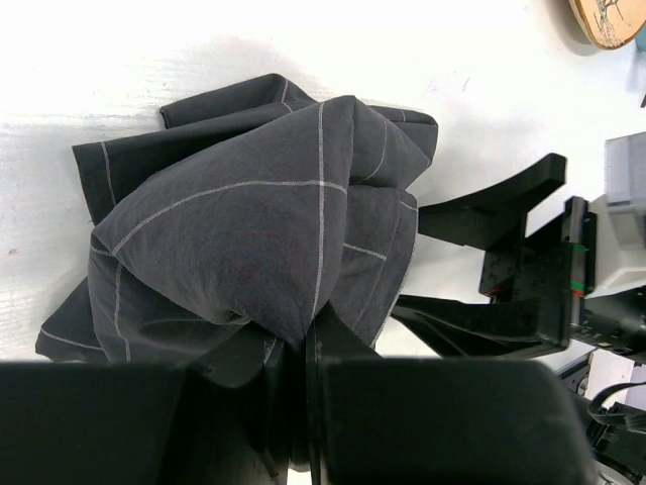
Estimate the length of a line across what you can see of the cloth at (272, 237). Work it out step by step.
Actual size ≈ 15.8 cm
Edges: (87, 202), (408, 263)
Size in the image = sqrt((408 - 87)^2 + (263 - 202)^2) = 327 px
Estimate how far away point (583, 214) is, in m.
0.23
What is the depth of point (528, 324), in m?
0.20
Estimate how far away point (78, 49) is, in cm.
18.2
